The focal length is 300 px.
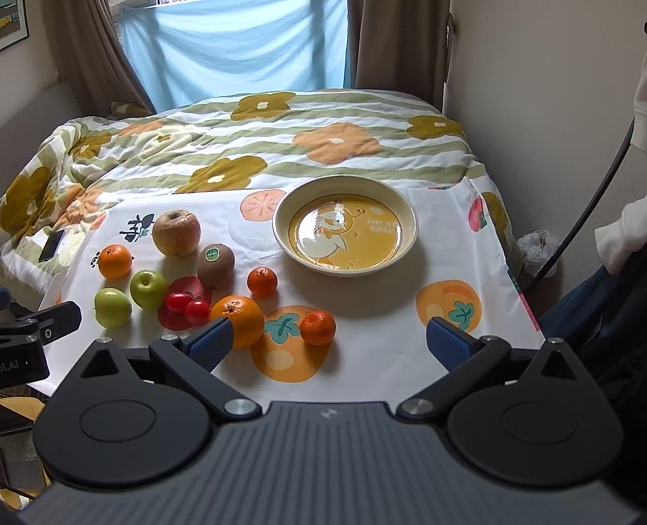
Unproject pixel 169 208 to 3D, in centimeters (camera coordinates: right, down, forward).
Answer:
(-28.5, -7.2, 49.0)

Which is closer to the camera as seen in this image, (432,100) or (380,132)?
(380,132)

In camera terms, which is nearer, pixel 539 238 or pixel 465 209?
pixel 465 209

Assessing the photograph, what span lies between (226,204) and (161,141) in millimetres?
831

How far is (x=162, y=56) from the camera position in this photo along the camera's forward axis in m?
1.282

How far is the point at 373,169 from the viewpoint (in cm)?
86.3

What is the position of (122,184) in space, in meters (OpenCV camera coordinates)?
(-0.742, -0.232, 0.896)

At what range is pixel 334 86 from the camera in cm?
156.1

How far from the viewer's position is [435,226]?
1.458 ft

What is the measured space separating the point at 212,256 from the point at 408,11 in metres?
1.474

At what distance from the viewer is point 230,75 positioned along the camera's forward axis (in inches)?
56.68

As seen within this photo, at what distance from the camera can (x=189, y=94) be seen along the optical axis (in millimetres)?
1482

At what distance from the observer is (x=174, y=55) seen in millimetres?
1292

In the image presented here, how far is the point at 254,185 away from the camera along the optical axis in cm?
79.1

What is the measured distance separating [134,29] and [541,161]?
2062mm

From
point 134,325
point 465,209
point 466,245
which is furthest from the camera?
point 465,209

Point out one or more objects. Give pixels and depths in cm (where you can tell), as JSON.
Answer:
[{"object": "mandarin", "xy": [318, 327], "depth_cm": 30.6}, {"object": "big orange", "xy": [239, 319]}, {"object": "plastic bag", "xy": [538, 246], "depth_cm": 75.5}, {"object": "dark cable", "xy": [586, 210]}]

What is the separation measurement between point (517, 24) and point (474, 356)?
1.159 metres
